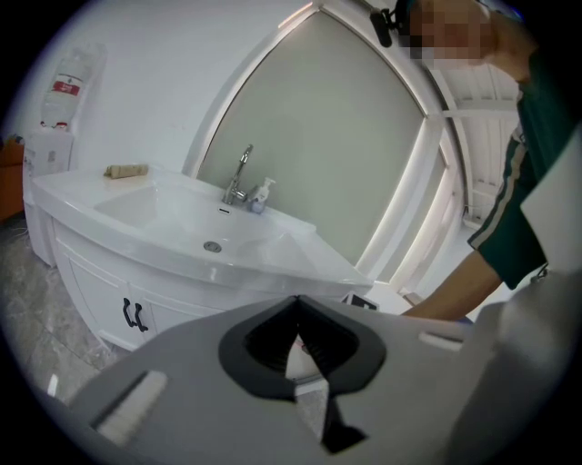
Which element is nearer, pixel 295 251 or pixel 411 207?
pixel 295 251

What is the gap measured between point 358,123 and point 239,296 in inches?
48.62

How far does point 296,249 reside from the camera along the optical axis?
0.537 metres

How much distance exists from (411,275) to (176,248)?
2.699 m

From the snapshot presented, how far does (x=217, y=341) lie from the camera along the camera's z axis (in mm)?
46

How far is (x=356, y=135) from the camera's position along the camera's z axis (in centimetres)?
83.2

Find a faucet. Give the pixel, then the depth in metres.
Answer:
(232, 191), 0.543 metres

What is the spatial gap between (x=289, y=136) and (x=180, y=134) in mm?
576

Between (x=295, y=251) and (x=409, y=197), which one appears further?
(x=409, y=197)

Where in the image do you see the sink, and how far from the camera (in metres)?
[181,227], 0.439 metres

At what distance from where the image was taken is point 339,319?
2.59 inches

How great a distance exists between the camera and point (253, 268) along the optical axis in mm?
233

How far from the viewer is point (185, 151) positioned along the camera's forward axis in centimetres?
46.2

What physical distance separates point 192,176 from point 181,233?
0.401 meters

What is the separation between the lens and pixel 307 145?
770 millimetres

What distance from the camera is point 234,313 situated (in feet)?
0.227

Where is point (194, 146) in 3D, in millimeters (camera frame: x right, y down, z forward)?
(-462, -401, 496)

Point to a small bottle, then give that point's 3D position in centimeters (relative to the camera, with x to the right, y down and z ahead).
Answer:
(263, 194), at (-13.3, -16.7, 59.0)

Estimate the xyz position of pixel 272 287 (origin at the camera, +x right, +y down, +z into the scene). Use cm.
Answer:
(-4.2, 11.2, 26.4)

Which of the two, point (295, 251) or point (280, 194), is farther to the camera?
point (280, 194)
